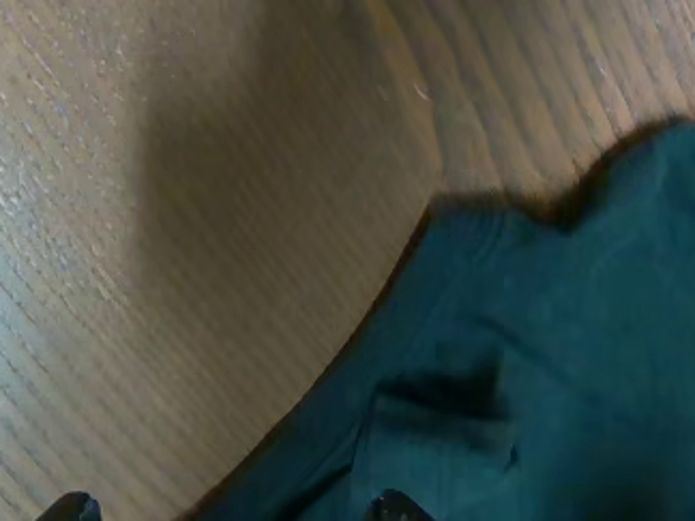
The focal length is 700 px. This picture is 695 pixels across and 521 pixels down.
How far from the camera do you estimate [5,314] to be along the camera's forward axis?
179 mm

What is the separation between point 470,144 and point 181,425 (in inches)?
5.02

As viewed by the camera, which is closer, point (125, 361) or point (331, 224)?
point (125, 361)

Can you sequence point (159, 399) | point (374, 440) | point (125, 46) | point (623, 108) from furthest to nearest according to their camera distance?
point (623, 108)
point (374, 440)
point (159, 399)
point (125, 46)

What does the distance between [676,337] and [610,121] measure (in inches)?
3.24

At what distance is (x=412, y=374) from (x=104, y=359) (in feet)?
0.327

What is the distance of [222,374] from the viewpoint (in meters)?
0.209

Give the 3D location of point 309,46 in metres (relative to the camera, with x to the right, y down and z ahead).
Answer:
(-0.012, -0.062, 0.204)

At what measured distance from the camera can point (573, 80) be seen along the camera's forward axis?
0.246 meters

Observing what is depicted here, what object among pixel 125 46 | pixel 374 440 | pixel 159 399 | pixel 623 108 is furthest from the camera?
pixel 623 108

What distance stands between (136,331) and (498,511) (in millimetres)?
148

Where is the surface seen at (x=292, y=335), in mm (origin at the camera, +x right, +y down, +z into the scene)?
(-18, 24, 217)

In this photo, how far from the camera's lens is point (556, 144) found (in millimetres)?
248

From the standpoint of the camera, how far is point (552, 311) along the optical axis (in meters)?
0.250

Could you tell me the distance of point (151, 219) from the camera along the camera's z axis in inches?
7.57

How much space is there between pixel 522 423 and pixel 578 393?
24mm

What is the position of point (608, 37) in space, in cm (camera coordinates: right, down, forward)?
(8.5, -7.4, 24.9)

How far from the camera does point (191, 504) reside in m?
0.212

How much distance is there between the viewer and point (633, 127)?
0.855 feet

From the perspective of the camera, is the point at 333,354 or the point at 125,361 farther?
the point at 333,354

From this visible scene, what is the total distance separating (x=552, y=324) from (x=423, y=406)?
5.5 cm

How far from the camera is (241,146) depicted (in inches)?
7.89

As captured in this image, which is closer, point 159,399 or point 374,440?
point 159,399
